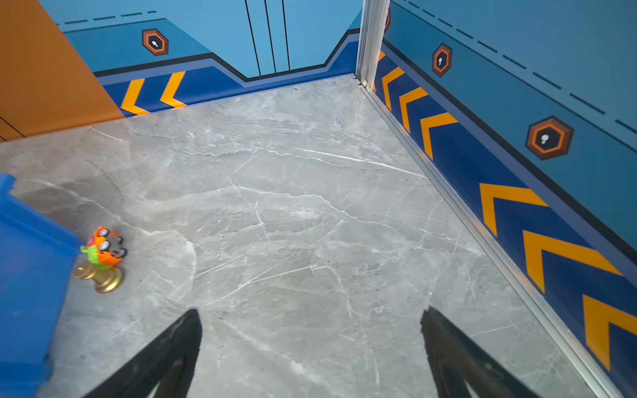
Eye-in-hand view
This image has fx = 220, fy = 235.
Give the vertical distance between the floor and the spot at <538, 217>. roughly 2.6 cm
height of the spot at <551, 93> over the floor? roughly 13.9 cm
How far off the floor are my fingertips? roughly 17.5 cm
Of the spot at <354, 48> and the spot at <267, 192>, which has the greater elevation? the spot at <354, 48>
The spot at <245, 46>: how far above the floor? roughly 7.9 cm
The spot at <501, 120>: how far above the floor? roughly 8.7 cm
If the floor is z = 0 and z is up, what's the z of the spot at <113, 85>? roughly 4.9 cm
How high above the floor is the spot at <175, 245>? roughly 0.0 cm
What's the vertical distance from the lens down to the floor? roughly 28.0 cm
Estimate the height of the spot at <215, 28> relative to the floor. roughly 11.6 cm
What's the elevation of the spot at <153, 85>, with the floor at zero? roughly 3.5 cm
